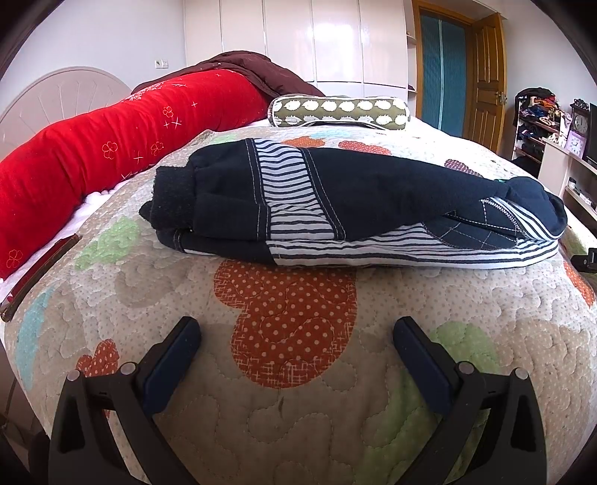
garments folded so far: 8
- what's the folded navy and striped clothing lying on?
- The quilted bed cover
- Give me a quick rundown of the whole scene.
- It's a bedroom seen from just above a bed, with two dark gripper fingers in the foreground. A folded navy garment with striped panels lies on a patterned quilt, with a long red roll and a patterned pillow behind it. Further back there are pale cabinets, an open wooden door and shelves on the right.
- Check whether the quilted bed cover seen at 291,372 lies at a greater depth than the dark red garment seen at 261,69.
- nope
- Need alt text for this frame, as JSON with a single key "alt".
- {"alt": "Two gripper fingers in front of a folded navy and striped garment on a quilted bed in a bedroom"}
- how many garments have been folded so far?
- 8 garments
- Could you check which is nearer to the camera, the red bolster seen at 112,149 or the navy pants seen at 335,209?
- the navy pants
